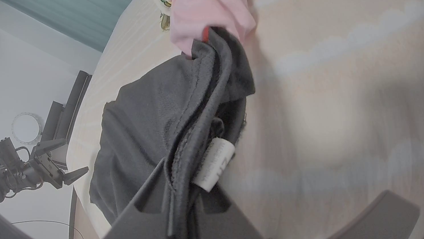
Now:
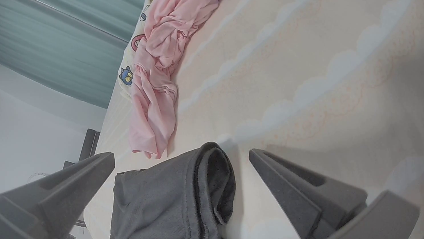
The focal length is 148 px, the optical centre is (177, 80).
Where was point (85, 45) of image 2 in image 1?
out of view
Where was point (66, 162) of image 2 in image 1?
[54, 103]
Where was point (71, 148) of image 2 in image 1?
[61, 89]
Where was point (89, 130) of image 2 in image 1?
[81, 72]
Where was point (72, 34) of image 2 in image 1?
out of view
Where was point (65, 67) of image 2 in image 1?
[65, 2]
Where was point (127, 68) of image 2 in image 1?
out of view
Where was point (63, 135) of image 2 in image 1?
[54, 75]
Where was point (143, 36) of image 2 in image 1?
out of view
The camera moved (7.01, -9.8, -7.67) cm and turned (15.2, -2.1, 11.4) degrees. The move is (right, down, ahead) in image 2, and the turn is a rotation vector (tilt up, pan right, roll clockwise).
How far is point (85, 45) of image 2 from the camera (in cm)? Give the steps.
Match in image 1: out of view, so can't triangulate
Depth by eye ≈ 169.0 cm
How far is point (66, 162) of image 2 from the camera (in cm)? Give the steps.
Match in image 1: (54, 103)
Lens distortion: too large to triangulate
Depth by eye ≈ 174.2 cm
